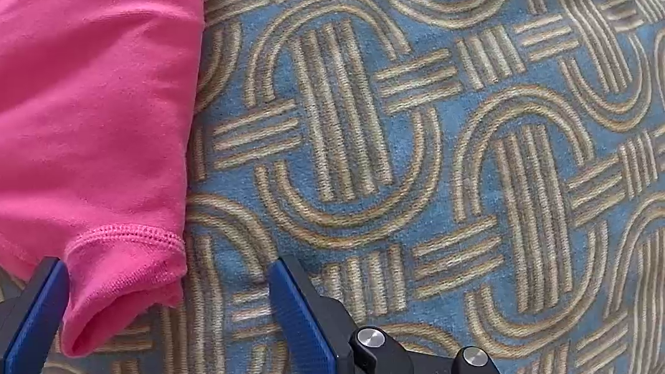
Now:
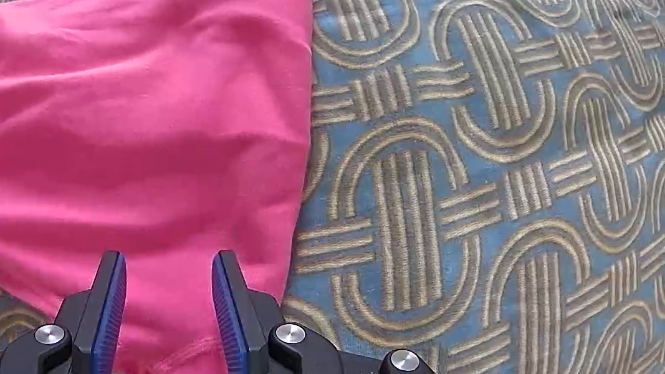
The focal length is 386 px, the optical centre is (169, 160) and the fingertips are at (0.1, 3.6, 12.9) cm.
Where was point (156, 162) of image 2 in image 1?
[65, 70]
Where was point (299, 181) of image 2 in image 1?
[192, 59]
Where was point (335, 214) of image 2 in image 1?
[253, 100]
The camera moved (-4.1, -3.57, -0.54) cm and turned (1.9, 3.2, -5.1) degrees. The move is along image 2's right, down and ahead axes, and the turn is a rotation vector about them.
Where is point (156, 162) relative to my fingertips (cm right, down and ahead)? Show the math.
In image 1: (65, 70)
Lens distortion: small
With the camera's turn undone = (65, 70) rotated by (-1.9, -3.2, 5.1) degrees = (50, 72)
Shift in x = 50 - 156 = -106 px
Pixels from centre = 50 - 169 = -119 px
Depth = (focal length · move right - pixels from centre · move ahead) / shift = (386 · (-4.1) - (-119) · (-0.54)) / (-106) = (-1582.6 - 64.26) / (-106) = -1646.86 / (-106) = 15.5 cm
Right of the camera = (x - centre x) · depth / focal length = (156 - 169) · 15.5 / 386 = -0.5 cm
Down from the camera = (y - centre y) · depth / focal length = (162 - 160) · 15.5 / 386 = 0.1 cm
Offset = (right, down, depth) - fingertips = (-0.5, 0.1, 15.5) - (0.1, 3.6, 12.9) = (-0.6, -3.5, 2.6) cm
Would closing now pinch that exact spot? no
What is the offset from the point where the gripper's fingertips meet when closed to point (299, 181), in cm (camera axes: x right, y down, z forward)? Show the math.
In image 1: (192, 59)
Lens distortion: small
With the camera's turn undone = (192, 59) rotated by (-1.9, -3.2, 5.1) degrees = (179, 74)
Shift in x = 179 - 299 = -120 px
Pixels from centre = 179 - 169 = 10 px
Depth = (focal length · move right - pixels from centre · move ahead) / shift = (386 · (-4.1) - 10 · (-0.54)) / (-120) = (-1582.6 - (-5.4)) / (-120) = -1577.2 / (-120) = 13.1 cm
Right of the camera ≈ 4.6 cm
Down from the camera ≈ 0.8 cm
Offset = (right, down, depth) - fingertips = (4.6, 0.8, 13.1) - (0.1, 3.6, 12.9) = (4.5, -2.8, 0.2) cm
Would closing now pinch that exact spot? no
